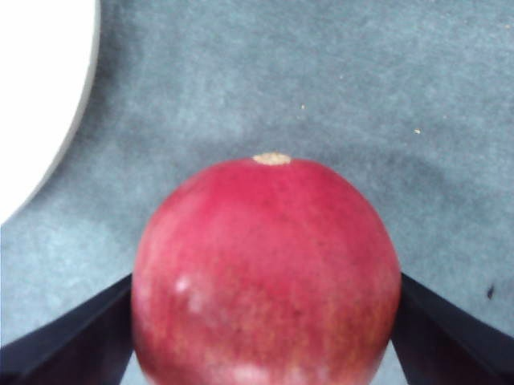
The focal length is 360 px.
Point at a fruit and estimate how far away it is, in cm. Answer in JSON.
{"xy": [267, 281], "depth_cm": 7.7}
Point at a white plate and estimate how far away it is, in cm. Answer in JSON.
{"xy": [50, 36], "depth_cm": 14.0}
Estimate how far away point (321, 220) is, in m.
0.085
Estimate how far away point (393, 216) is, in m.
0.142
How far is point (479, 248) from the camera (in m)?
0.140
